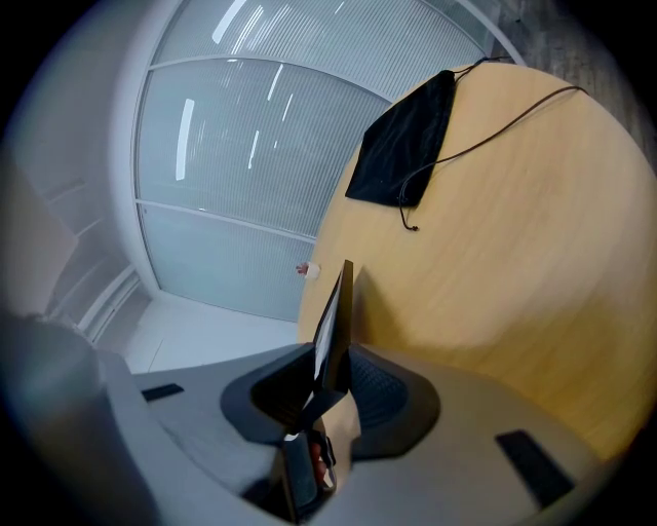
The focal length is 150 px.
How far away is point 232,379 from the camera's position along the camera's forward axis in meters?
0.05

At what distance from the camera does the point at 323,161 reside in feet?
2.91

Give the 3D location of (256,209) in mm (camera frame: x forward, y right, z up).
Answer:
(1022, -533, 413)

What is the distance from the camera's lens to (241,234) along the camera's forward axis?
1.12 m

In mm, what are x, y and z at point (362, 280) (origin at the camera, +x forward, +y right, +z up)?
(259, 55, -25)

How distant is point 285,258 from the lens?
50.65 inches

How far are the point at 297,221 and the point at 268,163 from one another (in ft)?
1.45

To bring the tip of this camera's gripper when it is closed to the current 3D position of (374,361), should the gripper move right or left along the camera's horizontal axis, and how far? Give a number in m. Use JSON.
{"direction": "right", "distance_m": 0.032}

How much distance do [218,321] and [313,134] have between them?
6.786ft

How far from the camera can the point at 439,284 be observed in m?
0.12

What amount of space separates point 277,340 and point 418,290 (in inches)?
74.05

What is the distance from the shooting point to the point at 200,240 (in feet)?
3.61

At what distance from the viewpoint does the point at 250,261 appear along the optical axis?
1277mm

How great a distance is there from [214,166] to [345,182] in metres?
0.94

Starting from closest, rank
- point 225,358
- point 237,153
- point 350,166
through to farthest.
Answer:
point 350,166, point 237,153, point 225,358

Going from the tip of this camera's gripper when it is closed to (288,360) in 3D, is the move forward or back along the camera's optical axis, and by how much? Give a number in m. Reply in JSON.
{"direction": "back", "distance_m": 0.028}

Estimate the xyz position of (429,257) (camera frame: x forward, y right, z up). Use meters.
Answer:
(0.140, 0.100, 0.009)

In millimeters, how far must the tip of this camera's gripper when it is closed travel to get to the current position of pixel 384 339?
100

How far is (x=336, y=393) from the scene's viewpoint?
0.294ft

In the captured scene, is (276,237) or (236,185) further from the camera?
(276,237)

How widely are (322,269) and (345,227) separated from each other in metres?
0.19

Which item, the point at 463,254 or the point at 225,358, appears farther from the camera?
the point at 225,358

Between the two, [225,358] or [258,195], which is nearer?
[258,195]

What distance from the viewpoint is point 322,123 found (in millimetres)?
748

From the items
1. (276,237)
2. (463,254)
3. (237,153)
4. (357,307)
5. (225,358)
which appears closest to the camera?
(463,254)

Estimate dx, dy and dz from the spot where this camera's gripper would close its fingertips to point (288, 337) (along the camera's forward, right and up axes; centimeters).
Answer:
(163.4, -48.7, -80.0)

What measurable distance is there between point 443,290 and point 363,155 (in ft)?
1.38
